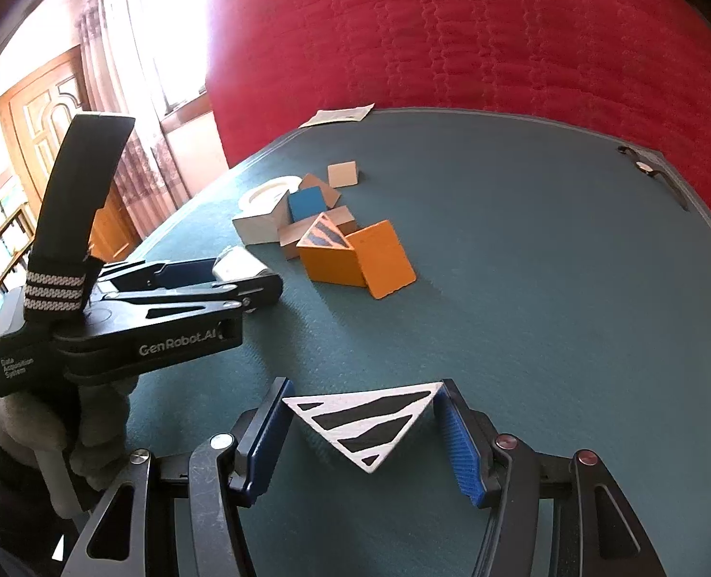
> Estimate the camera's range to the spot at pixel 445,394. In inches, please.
3.9 in or so.
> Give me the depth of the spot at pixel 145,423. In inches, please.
Maybe 5.5 in.
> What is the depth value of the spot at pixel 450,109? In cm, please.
48.7 cm from the camera.
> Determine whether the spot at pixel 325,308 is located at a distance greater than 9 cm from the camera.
yes
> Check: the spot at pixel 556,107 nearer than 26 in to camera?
yes
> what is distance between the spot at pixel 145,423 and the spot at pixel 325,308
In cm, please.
Just about 14.4 cm.
